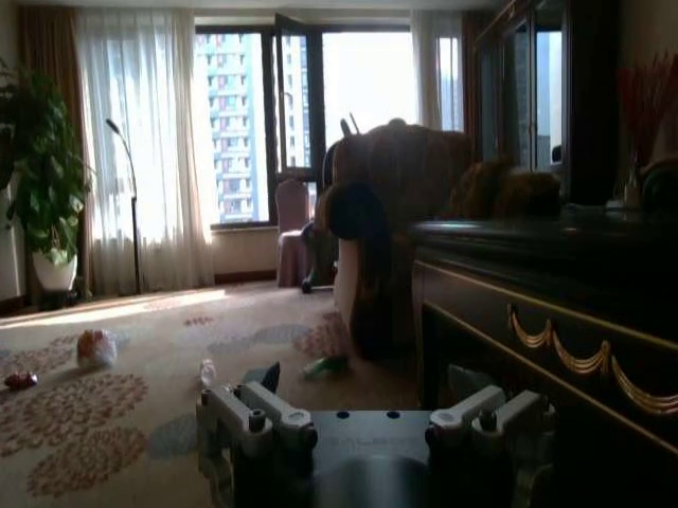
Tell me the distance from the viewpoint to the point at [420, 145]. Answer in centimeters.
225.8cm
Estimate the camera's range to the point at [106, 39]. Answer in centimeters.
375.2cm
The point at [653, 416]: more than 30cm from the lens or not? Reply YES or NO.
YES
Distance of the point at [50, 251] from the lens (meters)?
3.064m
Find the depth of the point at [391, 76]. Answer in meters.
4.307m
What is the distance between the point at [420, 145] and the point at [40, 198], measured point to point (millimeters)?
3227mm
